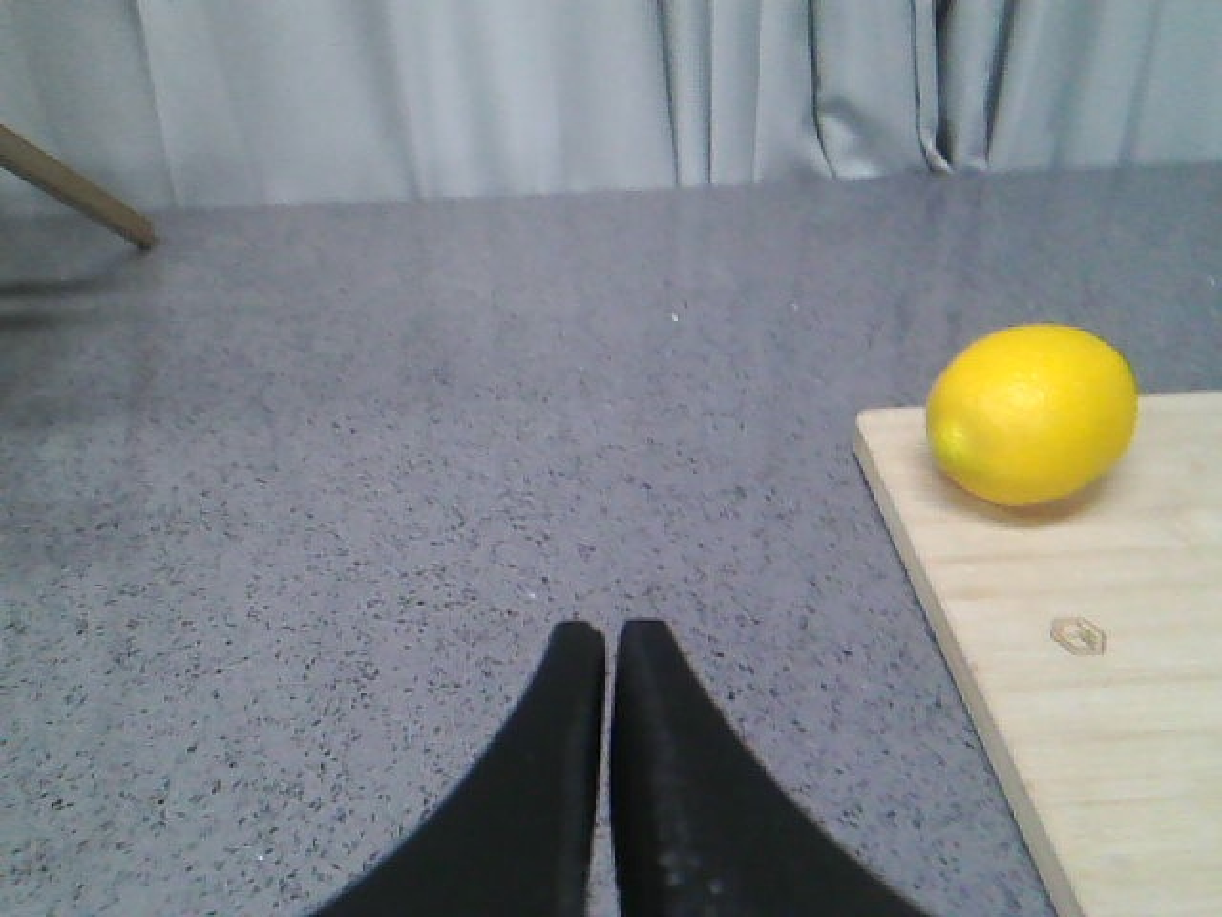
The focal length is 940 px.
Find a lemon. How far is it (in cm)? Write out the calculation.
Position in the image: (1033, 409)
Edges: (1032, 325), (1032, 503)
Size in the image = 503 - 325 = 178 px
True size ≈ 6.8 cm
Distance from the camera = focal length · true size / size in the image = 940 · 6.8 / 178 = 35.9 cm
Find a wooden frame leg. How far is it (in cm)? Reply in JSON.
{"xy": [23, 157], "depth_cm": 52.4}
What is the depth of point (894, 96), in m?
0.68
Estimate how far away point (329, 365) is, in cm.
52.4
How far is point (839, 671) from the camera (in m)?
0.33
